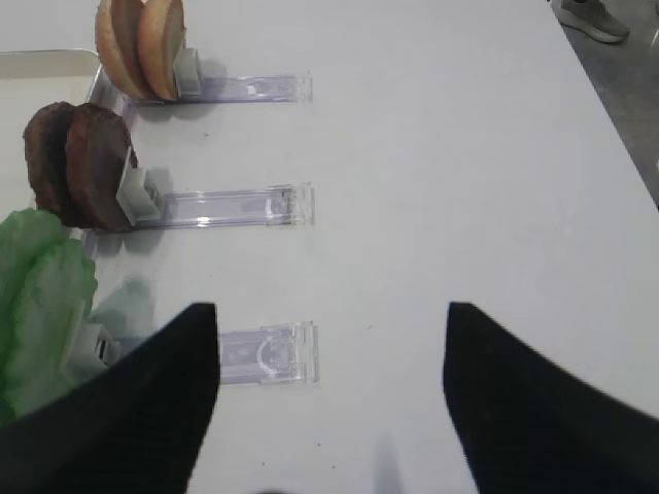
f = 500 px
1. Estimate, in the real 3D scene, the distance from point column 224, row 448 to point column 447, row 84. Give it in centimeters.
Around 38.1 cm, point to point.
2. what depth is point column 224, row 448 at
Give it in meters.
It's about 0.297 m away.
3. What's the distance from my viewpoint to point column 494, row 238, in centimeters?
Roughly 38.6 cm.
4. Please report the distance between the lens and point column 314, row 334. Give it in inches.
Estimated at 13.3 in.
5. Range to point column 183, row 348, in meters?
About 0.096 m from the camera.
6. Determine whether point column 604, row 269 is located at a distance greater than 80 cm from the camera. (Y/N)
N.
